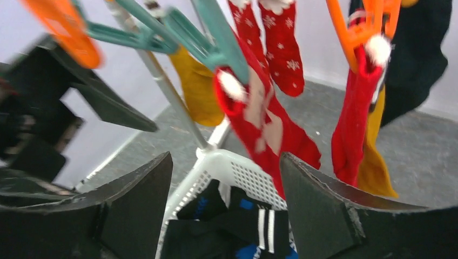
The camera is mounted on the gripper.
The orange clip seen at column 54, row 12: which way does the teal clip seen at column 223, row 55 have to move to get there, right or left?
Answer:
left
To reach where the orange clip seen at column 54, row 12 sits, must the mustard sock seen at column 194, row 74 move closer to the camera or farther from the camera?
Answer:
closer
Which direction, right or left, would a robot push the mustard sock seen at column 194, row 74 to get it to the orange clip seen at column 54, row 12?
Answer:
left
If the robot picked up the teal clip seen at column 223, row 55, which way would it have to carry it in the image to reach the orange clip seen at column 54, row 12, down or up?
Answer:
up
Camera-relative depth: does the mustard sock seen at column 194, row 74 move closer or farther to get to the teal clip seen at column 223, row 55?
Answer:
closer
